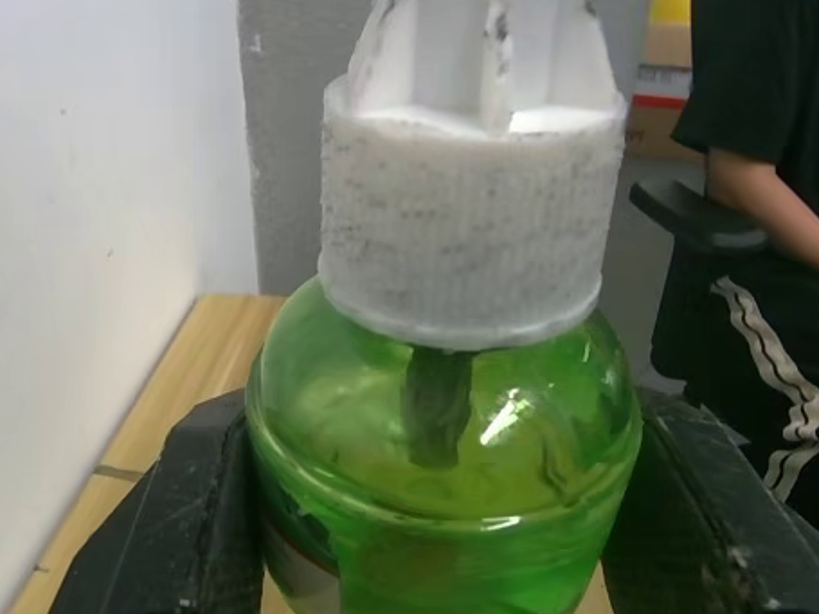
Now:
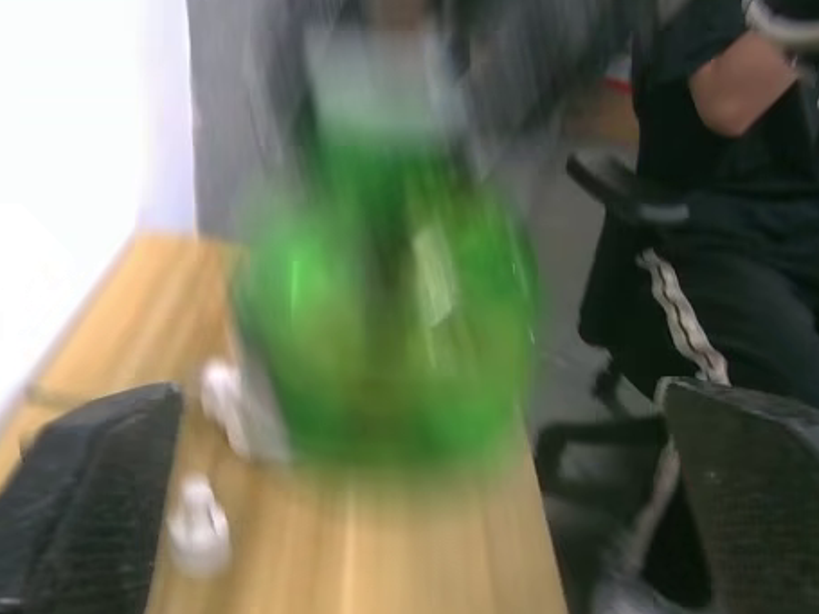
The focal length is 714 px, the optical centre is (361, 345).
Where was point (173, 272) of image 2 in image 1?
[237, 331]
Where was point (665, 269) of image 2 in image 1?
[742, 295]
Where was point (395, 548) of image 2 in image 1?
out of view
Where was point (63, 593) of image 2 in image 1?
on the gripper
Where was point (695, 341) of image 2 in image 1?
[784, 371]
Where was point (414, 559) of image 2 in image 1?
out of view
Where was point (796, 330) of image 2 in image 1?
out of view
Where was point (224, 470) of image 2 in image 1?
hidden
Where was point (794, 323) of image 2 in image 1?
out of view
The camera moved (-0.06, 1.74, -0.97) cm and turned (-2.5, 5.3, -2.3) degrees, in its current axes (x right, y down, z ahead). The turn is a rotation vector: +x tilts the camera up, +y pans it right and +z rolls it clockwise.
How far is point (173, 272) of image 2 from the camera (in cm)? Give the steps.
In image 1: (237, 331)
Lens distortion: small
With the camera's turn undone = (237, 331) rotated by (2.5, -5.3, 2.3) degrees = (169, 293)
Parallax in y = 293 − 272 = 21 px
Pixels from centre = 293 − 345 = -52 px
Depth = (focal length × move down − pixels from centre × move ahead) ÷ parallax = (714 × 1.74 − (-52) × (-0.97)) ÷ 21 = (1242.36 − 50.44) ÷ 21 = 1191.92 ÷ 21 = 56.8 cm
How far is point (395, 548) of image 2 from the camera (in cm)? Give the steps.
In image 1: out of view, so can't triangulate
Depth by eye ≈ 34.5 cm
